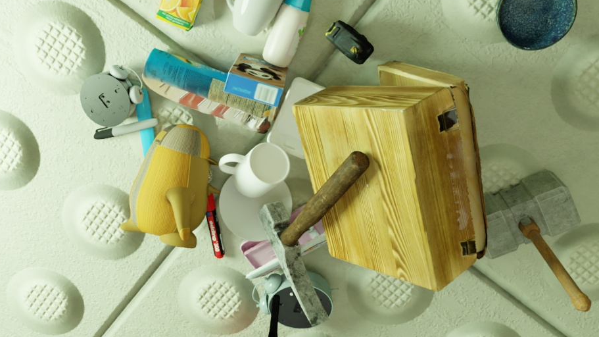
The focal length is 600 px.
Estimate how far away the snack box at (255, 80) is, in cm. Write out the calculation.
Edge pixels: (229, 70), (284, 87)
Physical size across the line of sight ≈ 9.2 cm
Size in the image = √((284 - 229)² + (87 - 70)²) = 58 px
Distance = focal length · physical size / size in the image = 600 · 9.2 / 58 = 95.2 cm
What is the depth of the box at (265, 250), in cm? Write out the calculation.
Edge pixels: (245, 276), (323, 229)
Physical size across the line of sight ≈ 16.8 cm
Size in the image = √((323 - 245)² + (276 - 229)²) = 91 px
Distance = focal length · physical size / size in the image = 600 · 16.8 / 91 = 110.8 cm
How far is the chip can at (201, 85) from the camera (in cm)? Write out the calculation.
Edge pixels: (144, 68), (275, 115)
Physical size across the line of sight ≈ 23.5 cm
Size in the image = √((275 - 144)² + (115 - 68)²) = 139 px
Distance = focal length · physical size / size in the image = 600 · 23.5 / 139 = 101.4 cm
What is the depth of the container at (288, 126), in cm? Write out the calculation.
Edge pixels: (313, 82), (285, 151)
Physical size across the line of sight ≈ 12.8 cm
Size in the image = √((313 - 285)² + (151 - 82)²) = 74 px
Distance = focal length · physical size / size in the image = 600 · 12.8 / 74 = 103.8 cm
